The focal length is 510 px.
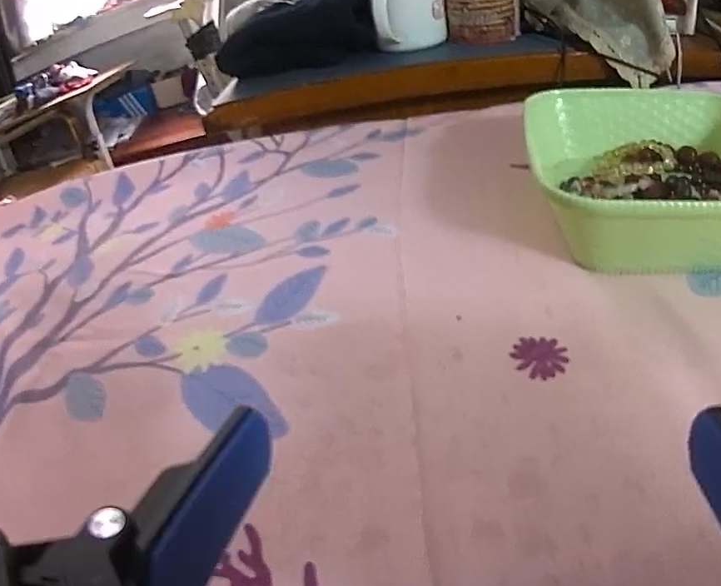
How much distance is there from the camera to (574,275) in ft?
0.825

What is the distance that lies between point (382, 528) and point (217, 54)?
0.529m

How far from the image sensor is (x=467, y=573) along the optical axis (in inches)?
6.01

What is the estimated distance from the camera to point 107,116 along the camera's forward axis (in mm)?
1781

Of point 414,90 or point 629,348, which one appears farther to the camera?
point 414,90

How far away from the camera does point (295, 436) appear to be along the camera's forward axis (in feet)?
0.701

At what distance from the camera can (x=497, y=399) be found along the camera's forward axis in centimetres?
20.5

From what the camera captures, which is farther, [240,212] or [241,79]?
[241,79]

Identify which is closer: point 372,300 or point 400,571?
point 400,571

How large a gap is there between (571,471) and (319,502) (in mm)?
96

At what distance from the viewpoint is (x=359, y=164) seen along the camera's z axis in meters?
0.409

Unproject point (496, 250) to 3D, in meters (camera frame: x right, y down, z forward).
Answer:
(0.076, -0.024, 0.281)

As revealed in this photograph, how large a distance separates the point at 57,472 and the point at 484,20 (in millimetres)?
541

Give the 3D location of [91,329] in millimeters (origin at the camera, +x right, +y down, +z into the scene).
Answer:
(-179, 24, 304)

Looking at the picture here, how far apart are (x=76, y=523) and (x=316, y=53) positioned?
489 mm

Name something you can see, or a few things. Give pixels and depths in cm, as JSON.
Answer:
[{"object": "pink sheet", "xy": [470, 500], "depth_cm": 17.3}, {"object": "white enamel mug", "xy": [408, 11], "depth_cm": 47.8}, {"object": "green tray", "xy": [687, 246], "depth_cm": 21.5}, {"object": "beads", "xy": [662, 173], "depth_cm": 27.4}]

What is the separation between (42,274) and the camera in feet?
1.251

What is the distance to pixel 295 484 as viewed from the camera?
0.195 m
